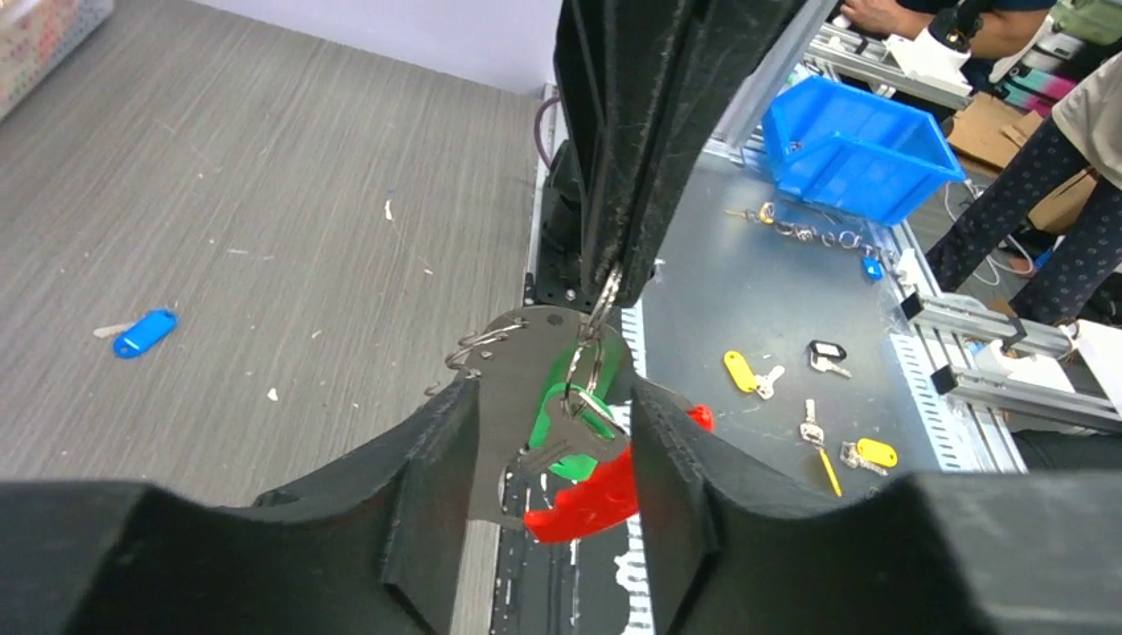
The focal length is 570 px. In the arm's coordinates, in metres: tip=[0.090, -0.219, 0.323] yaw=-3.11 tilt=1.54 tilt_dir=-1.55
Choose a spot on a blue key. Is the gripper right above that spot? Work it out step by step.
Blue key: pixel (154, 327)
Where the gripper would land: (539, 412)
Error right in the picture ≈ -0.246 m
Error up in the picture ≈ 0.194 m
Picture right, in the arm's axes = (cos(yaw), sin(yaw)) = (cos(-3.11), sin(-3.11)) = (-1.000, -0.032)
Picture up, in the arm's axes = (-sin(yaw), cos(yaw)) = (0.032, -1.000)
Move = error right × picture right + error up × picture up = -0.246 × (-1.000, -0.032) + 0.194 × (0.032, -1.000) = (0.252, -0.186) m
Target = tip + move = (0.090, -0.219) + (0.252, -0.186) = (0.342, -0.405) m
Distance to move = √(0.252² + (-0.186)²) = 0.313 m
Lined up (within 0.02 m)? 0.313 ≥ 0.02, so no
